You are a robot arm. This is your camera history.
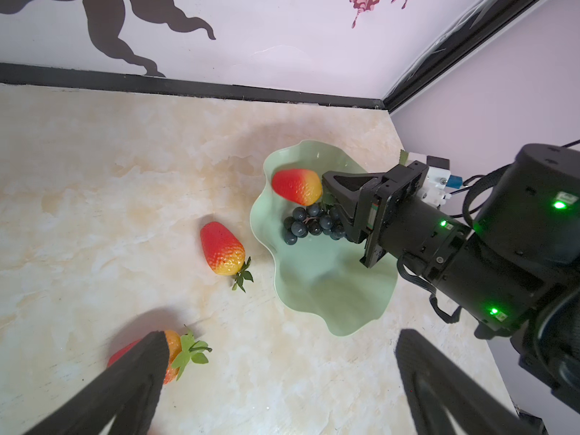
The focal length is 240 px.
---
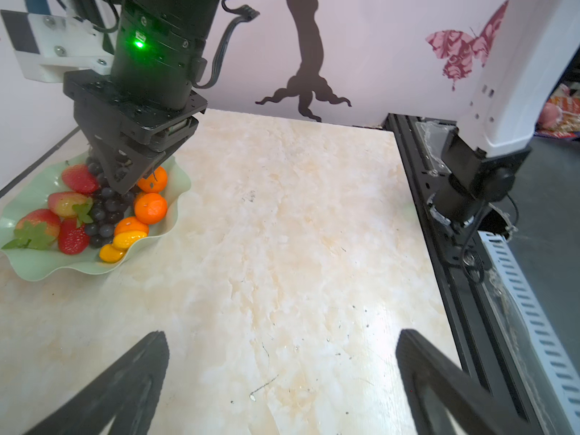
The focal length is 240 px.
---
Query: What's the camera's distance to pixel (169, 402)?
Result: 25.1 centimeters
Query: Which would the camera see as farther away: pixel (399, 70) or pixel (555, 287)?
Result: pixel (399, 70)
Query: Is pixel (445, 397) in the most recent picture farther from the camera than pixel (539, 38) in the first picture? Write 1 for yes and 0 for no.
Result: 0
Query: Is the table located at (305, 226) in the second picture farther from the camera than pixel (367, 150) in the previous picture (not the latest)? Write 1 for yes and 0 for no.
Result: 0
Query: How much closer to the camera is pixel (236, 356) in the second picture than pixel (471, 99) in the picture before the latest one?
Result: 24.2 centimeters
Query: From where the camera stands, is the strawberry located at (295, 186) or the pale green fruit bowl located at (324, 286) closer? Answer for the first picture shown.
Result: the strawberry
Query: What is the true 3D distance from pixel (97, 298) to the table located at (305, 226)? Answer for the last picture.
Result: 29.9 centimeters
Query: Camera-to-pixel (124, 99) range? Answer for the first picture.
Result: 27.0 centimeters
